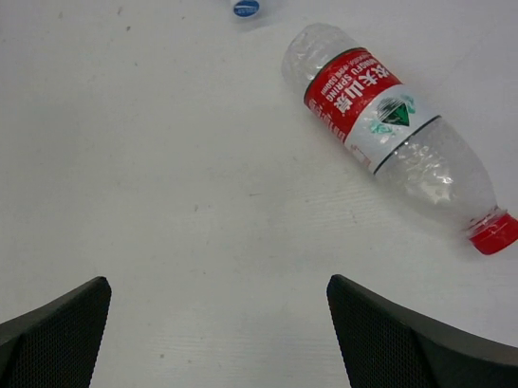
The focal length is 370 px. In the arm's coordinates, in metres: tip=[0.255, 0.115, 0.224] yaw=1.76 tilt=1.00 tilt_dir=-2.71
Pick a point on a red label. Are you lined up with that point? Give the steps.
Red label: at (349, 87)
Spot straight below the gripper: (304, 270)
Gap right in the picture ≈ 0.047 m
Gap up in the picture ≈ 0.140 m
Picture right, in the arm's axes = (cos(yaw), sin(yaw)) = (cos(1.76), sin(1.76)) = (-0.188, 0.982)
Picture up, in the arm's axes = (-sin(yaw), cos(yaw)) = (-0.982, -0.188)
Move = gap right · picture right + gap up · picture up = 0.047 · (-0.188, 0.982) + 0.140 · (-0.982, -0.188) = (-0.146, 0.020) m
Goal = tip + move = (0.255, 0.115) + (-0.146, 0.020) = (0.109, 0.135) m
Length of the move = √((-0.146)² + 0.020²) = 0.147 m
Lined up (within 0.02 m)? 0.147 ≥ 0.02, so no
